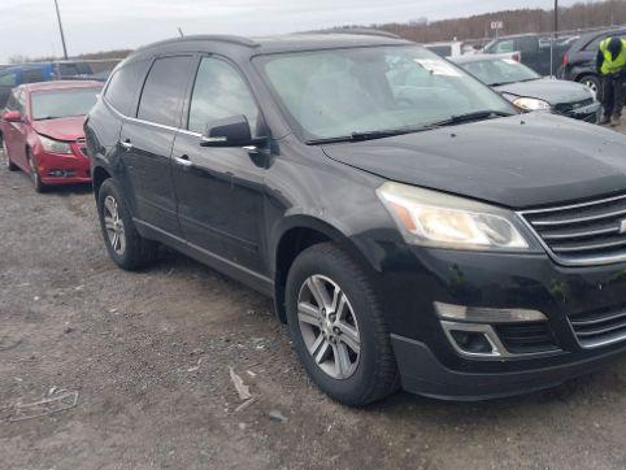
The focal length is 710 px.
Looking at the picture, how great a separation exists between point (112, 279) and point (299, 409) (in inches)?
120

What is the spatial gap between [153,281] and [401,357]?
3.31m

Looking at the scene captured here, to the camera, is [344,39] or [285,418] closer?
[285,418]

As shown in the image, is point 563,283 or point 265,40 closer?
point 563,283

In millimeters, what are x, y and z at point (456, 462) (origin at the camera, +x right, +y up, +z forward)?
(627, -996, 3072)

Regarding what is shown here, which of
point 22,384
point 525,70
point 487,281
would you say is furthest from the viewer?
point 525,70

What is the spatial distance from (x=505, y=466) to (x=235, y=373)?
1.71m

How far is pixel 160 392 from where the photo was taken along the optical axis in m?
3.96

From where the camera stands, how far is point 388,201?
317cm

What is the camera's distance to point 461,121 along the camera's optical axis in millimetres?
4183

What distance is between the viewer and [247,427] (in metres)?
3.52

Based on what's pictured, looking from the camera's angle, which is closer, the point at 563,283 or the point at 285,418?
the point at 563,283

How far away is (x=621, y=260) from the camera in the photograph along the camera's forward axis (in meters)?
3.08

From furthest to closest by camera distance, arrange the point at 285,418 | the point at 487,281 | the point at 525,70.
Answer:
1. the point at 525,70
2. the point at 285,418
3. the point at 487,281

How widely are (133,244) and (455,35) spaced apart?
47.0 metres

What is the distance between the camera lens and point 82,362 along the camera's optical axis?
446 cm

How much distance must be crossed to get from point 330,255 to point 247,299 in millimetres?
2029

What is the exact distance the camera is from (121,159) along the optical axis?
5.68m

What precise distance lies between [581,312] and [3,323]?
4100 mm

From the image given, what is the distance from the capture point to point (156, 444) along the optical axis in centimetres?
343

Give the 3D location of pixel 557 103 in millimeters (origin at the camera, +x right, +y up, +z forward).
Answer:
(3784, 2037, 10928)

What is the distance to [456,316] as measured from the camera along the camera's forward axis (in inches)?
117

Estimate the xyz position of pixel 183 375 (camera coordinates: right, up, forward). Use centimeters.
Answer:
(-75, -82, 416)
